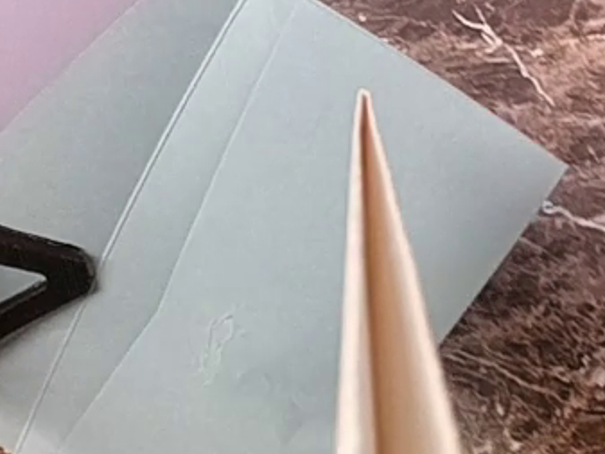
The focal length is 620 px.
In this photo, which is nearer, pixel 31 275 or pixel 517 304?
pixel 31 275

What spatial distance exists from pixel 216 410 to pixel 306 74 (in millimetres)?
116

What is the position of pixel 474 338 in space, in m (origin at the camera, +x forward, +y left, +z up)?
(0.316, -0.091, -0.060)

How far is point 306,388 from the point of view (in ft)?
0.656

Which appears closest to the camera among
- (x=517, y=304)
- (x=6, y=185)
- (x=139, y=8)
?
(x=139, y=8)

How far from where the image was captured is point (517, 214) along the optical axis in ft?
0.584

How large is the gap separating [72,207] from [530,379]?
0.737ft

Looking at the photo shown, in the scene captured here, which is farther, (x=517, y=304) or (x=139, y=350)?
(x=517, y=304)

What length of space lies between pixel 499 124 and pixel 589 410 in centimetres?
16.4

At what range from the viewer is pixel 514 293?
32.0 cm

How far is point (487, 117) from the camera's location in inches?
6.83

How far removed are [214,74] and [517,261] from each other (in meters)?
0.220

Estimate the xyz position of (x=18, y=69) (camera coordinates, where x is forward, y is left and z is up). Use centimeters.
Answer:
(72.5, 37.1, 19.9)

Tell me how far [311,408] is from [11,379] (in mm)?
118

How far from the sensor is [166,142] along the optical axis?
0.189 metres

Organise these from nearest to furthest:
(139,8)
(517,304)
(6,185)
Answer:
(139,8), (6,185), (517,304)

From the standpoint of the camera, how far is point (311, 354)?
0.647ft

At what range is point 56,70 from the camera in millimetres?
766

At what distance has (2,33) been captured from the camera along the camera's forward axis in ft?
2.300

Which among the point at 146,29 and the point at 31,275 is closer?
the point at 146,29

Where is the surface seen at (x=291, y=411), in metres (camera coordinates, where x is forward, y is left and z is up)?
(0.203, 0.004, -0.062)

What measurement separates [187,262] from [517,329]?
0.620 feet

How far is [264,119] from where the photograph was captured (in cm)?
18.4
